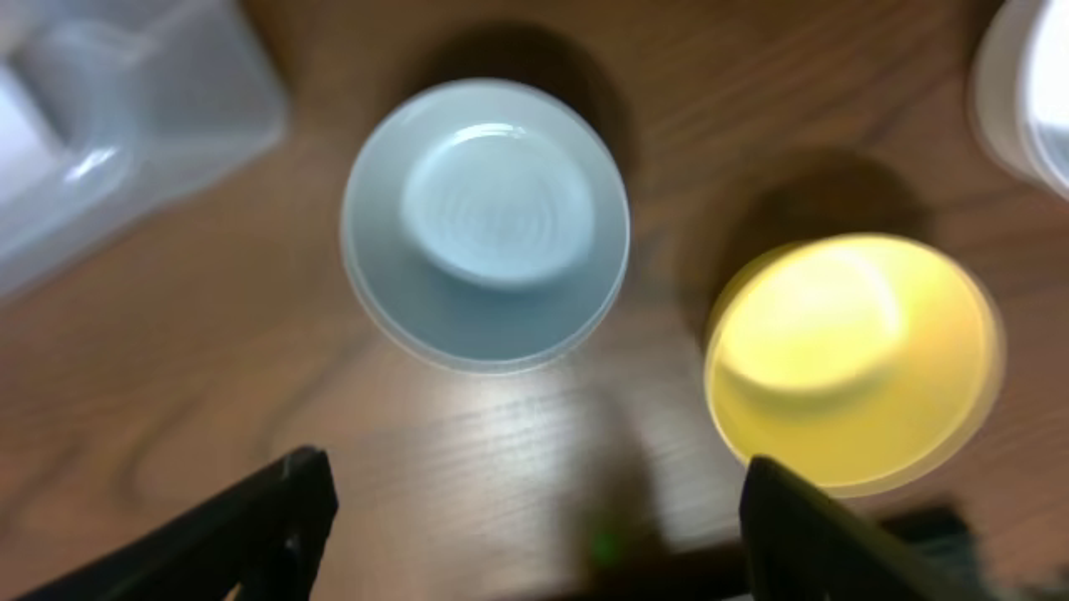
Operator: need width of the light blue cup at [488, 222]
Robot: 12.6 cm
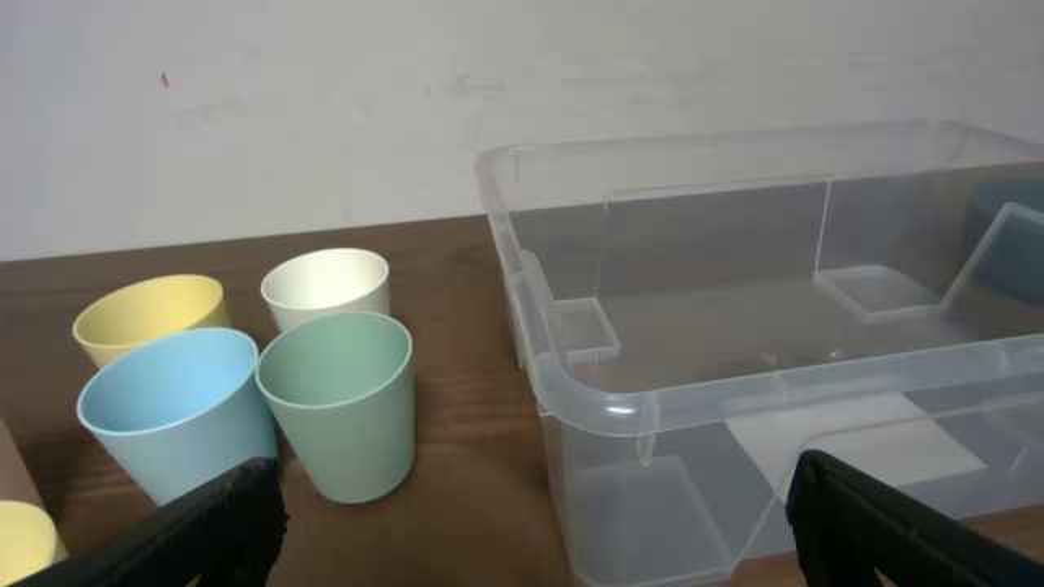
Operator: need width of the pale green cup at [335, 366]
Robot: 6.7 cm
